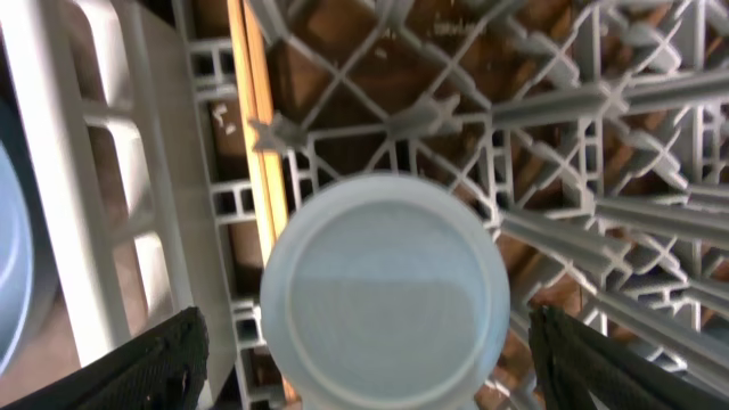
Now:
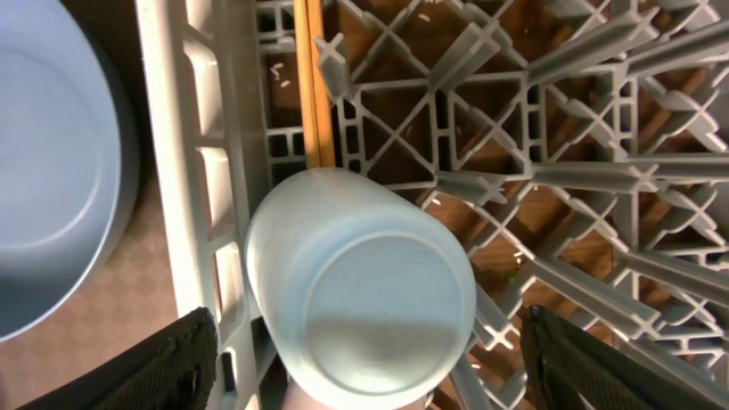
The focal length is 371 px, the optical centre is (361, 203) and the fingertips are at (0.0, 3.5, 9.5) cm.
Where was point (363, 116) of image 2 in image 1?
[318, 168]
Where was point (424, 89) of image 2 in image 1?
[383, 134]
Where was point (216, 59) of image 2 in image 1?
[139, 130]
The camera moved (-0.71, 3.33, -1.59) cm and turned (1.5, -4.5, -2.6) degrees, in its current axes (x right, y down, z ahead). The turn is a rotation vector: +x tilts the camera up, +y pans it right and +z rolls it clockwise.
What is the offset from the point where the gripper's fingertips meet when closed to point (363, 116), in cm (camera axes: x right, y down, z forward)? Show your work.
In image 1: (318, 168)
Lens distortion: small
With the camera's turn undone = (318, 168) rotated by (-1.5, 4.5, 2.6) degrees = (349, 177)
Shift in y = 177 - 116 = 61 px
Pixels from centre = 177 - 203 = -26 px
Depth = (focal length · move down - pixels from centre · move ahead) / shift = (371 · 3.33 - (-26) · (-1.59)) / 61 = (1235.43 - 41.34) / 61 = 1194.09 / 61 = 19.6 cm
Right of the camera = (x - centre x) · depth / focal length = (363 - 361) · 19.6 / 371 = 0.1 cm
Down from the camera = (y - centre y) · depth / focal length = (116 - 203) · 19.6 / 371 = -4.6 cm
From the fingertips = (right, down, depth) - fingertips = (0.1, -4.6, 19.6) - (0.0, 3.5, 9.5) = (0.1, -8.1, 10.1) cm
Is that point where the fingertips would close? no
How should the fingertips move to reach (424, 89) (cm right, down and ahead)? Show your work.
In image 1: (383, 134)
Lens distortion: small
With the camera's turn undone = (383, 134) rotated by (-1.5, 4.5, 2.6) degrees = (415, 145)
Shift in y = 145 - 89 = 56 px
Pixels from centre = 145 - 203 = -58 px
Depth = (focal length · move down - pixels from centre · move ahead) / shift = (371 · 3.33 - (-58) · (-1.59)) / 56 = (1235.43 - 92.22) / 56 = 1143.21 / 56 = 20.4 cm
Right of the camera = (x - centre x) · depth / focal length = (424 - 361) · 20.4 / 371 = 3.5 cm
Down from the camera = (y - centre y) · depth / focal length = (89 - 203) · 20.4 / 371 = -6.3 cm
From the fingertips = (right, down, depth) - fingertips = (3.5, -6.3, 20.4) - (0.0, 3.5, 9.5) = (3.5, -9.8, 10.9) cm
Is that point where the fingertips would close? no
